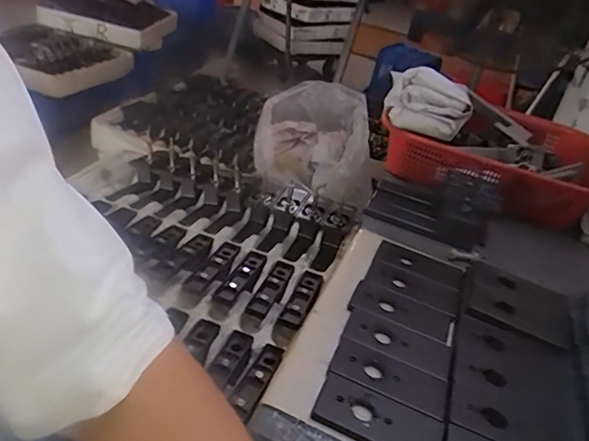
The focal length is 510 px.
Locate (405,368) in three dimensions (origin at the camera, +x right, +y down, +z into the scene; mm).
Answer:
(104, 139, 481)

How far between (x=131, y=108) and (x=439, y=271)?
46.67 inches

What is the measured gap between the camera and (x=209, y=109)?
5.355ft

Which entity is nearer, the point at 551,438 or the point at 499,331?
the point at 551,438

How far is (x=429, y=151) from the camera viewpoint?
0.780 m

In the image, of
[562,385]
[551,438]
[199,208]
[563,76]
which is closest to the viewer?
[551,438]

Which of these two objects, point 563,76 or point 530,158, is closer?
point 530,158

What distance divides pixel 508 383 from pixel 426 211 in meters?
0.296

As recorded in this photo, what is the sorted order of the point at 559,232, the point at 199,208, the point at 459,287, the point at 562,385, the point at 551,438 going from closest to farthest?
the point at 551,438
the point at 562,385
the point at 459,287
the point at 559,232
the point at 199,208

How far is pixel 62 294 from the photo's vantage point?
253 mm

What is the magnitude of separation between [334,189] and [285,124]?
0.723ft

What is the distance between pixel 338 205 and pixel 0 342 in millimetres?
731

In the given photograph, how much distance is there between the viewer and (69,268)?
0.835 ft

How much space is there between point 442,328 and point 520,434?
135 millimetres

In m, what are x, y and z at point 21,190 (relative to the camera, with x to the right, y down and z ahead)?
(-0.125, -0.014, 0.235)

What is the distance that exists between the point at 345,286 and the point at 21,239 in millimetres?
381

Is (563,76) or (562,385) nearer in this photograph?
(562,385)

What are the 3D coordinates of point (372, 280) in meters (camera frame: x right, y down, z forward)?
(0.089, 0.069, 0.586)

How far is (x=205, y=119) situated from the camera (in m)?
1.590

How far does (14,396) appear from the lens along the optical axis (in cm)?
26.1

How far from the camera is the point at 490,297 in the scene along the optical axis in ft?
1.899

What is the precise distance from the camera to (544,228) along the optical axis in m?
0.807

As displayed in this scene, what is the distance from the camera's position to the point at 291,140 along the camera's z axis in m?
1.289
